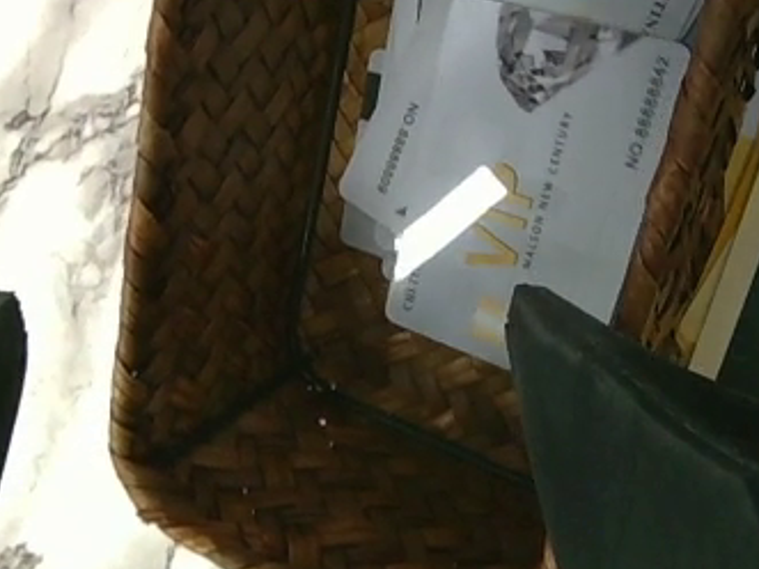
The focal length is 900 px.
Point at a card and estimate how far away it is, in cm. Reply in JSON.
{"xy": [551, 104], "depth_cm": 20.4}
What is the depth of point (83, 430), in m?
0.33
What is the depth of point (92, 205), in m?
0.30
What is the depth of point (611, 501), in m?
0.10
